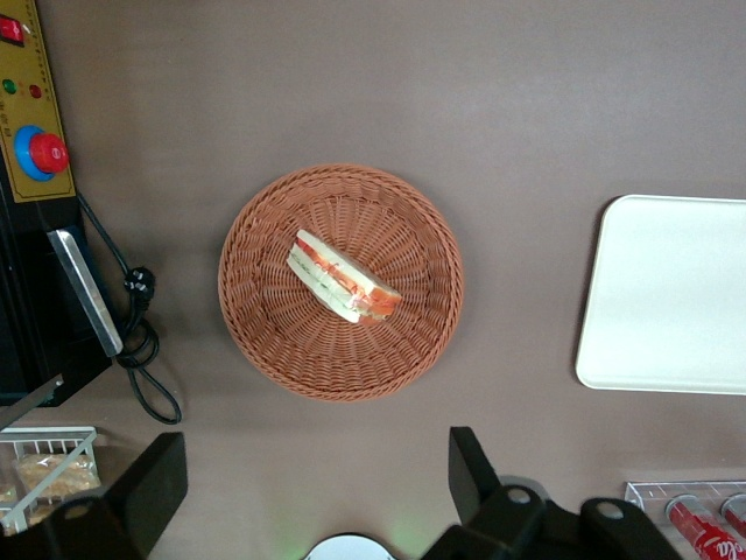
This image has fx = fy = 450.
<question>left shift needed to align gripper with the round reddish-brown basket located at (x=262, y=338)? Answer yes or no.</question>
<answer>yes</answer>
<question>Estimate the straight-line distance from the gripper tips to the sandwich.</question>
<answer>33 centimeters</answer>
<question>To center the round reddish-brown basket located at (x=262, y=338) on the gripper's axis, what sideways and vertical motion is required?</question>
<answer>left by 13 centimeters / down by 8 centimeters</answer>
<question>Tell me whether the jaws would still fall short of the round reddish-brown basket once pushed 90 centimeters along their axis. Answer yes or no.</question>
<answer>no</answer>
